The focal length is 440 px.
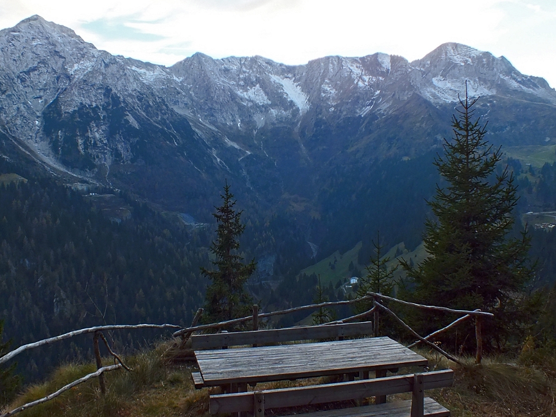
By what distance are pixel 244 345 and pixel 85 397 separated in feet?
11.1

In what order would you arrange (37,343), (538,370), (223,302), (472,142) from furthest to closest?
1. (223,302)
2. (472,142)
3. (538,370)
4. (37,343)

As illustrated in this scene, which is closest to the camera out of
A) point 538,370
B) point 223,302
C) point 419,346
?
point 538,370

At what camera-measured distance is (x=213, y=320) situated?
22.4 metres

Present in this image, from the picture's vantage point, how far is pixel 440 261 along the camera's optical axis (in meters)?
15.7

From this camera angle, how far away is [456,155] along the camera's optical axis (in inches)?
721

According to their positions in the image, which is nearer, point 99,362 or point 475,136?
point 99,362

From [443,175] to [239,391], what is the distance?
1184 centimetres

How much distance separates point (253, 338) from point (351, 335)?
89.7 inches

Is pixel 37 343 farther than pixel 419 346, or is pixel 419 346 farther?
pixel 419 346

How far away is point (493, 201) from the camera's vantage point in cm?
1553

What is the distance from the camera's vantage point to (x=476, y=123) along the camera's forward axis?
55.0 ft

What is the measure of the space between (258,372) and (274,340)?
2454 mm

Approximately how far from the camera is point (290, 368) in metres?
7.19

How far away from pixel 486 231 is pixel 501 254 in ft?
2.90

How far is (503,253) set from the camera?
50.0ft

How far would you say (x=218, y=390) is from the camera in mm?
8789

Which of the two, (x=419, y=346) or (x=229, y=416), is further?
(x=419, y=346)

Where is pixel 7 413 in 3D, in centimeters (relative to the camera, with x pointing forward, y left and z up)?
(621, 391, -297)

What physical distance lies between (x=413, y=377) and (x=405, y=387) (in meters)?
0.18

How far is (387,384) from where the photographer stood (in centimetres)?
655

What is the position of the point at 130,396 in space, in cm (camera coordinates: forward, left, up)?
(932, 316, -400)

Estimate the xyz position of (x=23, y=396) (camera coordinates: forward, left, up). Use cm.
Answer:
(938, 557, -411)
